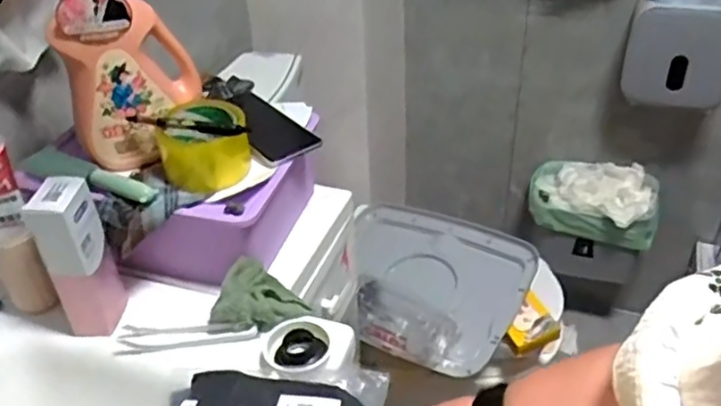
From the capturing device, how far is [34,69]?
0.84m

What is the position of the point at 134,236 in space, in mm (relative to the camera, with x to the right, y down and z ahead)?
(-243, 36, 715)

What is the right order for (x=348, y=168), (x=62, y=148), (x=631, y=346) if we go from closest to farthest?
(x=631, y=346) → (x=62, y=148) → (x=348, y=168)

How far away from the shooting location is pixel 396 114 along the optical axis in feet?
4.88

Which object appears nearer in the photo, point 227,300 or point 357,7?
point 227,300

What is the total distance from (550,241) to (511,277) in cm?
55.3

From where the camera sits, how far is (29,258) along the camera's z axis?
712mm

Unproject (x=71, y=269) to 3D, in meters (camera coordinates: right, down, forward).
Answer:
(-0.290, 0.066, 0.667)

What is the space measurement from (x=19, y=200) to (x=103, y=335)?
0.17 meters

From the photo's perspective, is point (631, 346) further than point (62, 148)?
No

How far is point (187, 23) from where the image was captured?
1.29 meters

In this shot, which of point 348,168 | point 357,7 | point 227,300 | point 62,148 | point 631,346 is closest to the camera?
point 631,346

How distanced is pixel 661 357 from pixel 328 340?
43.4 cm

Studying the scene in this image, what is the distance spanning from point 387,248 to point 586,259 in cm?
62.5

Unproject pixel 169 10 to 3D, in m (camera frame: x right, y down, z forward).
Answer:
(-0.365, -0.369, 1.272)

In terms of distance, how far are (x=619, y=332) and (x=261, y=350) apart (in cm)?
146.5

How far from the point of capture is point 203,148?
28.75 inches

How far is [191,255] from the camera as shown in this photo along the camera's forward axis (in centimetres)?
75.5

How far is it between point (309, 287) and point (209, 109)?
0.32m

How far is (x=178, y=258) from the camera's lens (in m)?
0.76

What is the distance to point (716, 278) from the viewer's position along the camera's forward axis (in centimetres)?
33.0

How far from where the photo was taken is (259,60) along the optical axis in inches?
50.70

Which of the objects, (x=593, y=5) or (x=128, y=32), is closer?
(x=128, y=32)
